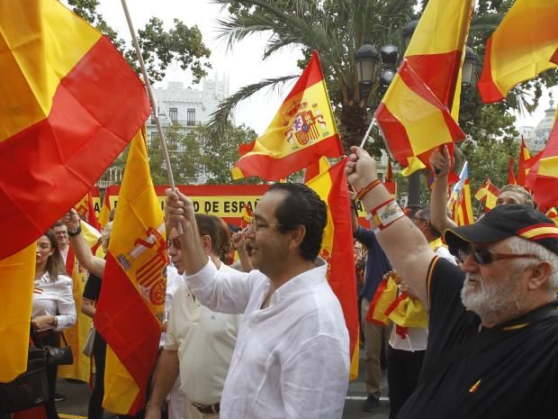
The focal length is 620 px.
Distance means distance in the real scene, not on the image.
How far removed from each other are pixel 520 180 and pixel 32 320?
271 inches

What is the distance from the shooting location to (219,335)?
3365mm

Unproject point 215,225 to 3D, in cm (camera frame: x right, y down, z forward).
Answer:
(-40, 10, 385)

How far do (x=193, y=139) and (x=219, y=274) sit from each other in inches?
1358

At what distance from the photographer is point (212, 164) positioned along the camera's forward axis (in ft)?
120

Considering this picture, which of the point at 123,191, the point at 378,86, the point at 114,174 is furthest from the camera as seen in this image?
the point at 114,174

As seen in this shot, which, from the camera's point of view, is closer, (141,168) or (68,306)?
(141,168)

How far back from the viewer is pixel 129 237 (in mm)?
4060

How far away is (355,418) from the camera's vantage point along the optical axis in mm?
6277

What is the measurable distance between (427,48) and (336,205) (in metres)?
1.70

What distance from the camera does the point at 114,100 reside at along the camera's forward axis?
269 cm

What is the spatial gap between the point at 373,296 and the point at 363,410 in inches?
49.6

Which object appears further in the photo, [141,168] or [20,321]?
[141,168]

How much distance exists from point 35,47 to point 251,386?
1.57 meters

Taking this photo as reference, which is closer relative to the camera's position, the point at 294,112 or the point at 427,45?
the point at 427,45

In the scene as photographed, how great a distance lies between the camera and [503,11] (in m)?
14.3

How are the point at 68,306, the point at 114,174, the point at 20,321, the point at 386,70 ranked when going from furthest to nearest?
the point at 114,174, the point at 386,70, the point at 68,306, the point at 20,321

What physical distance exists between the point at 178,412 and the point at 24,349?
5.06 feet

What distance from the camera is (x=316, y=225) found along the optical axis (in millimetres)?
2541

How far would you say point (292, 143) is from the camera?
6022 mm

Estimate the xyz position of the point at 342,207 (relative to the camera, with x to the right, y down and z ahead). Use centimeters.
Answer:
(49, -1, 481)

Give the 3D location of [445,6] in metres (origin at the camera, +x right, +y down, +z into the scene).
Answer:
(0.87, -1.06, 3.29)

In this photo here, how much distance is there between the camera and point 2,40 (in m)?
2.40
